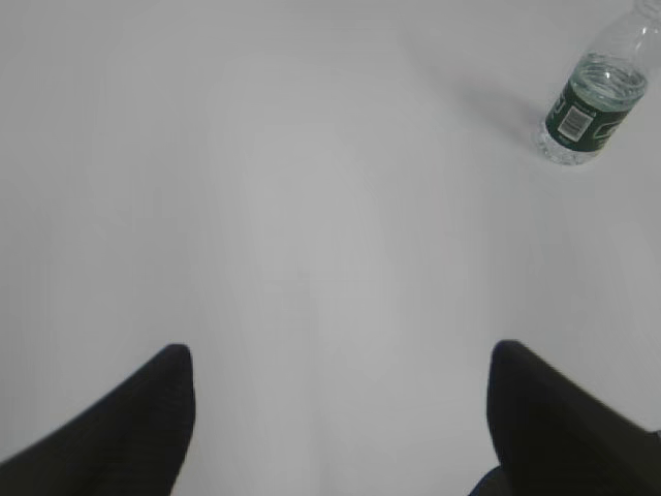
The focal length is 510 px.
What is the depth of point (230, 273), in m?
0.429
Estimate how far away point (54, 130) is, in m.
0.505
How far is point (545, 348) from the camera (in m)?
0.402
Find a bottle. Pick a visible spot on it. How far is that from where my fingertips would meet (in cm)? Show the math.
Where the fingertips would meet: at (341, 380), depth ≈ 12.0 cm
Bottle: at (614, 72), depth ≈ 41.8 cm
Forward = object depth - fingertip depth = 41.8 - 12.0 = 29.8 cm
Right of the fingertips ≈ 22.8 cm
Down from the fingertips ≈ -16.4 cm
Total distance = √(forward² + right² + down²) = √(29.8² + 22.8² + (-16.4)²) = 40.9 cm
